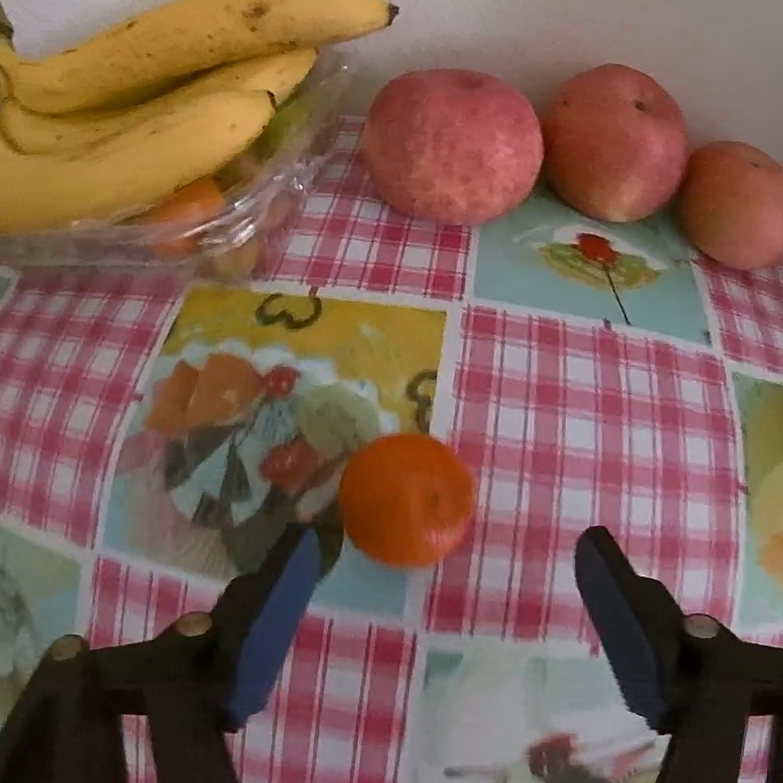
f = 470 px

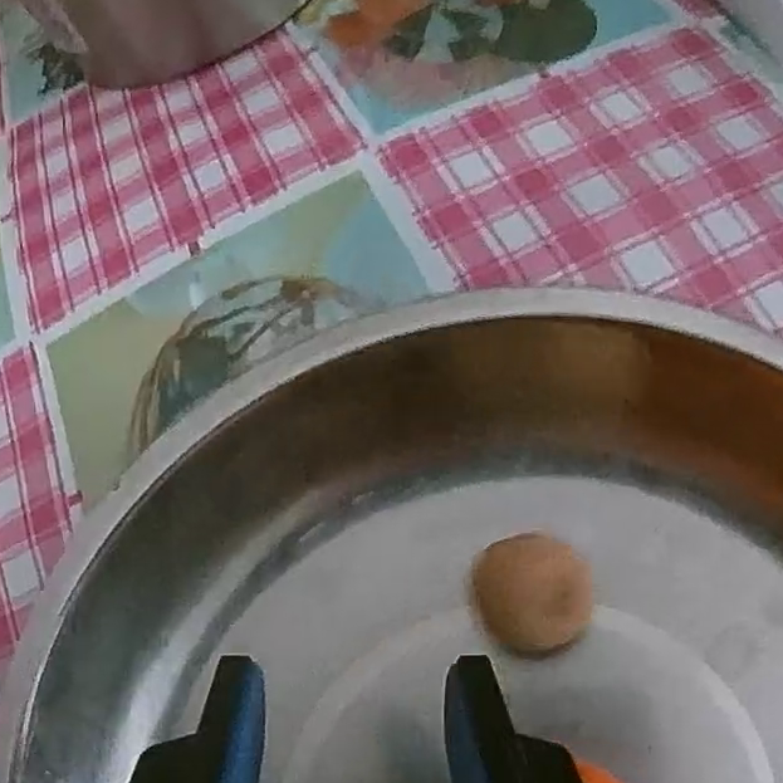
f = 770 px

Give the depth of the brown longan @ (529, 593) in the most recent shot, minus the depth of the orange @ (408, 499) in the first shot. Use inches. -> 1.6 in
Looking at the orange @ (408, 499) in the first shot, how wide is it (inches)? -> About 1.6 in
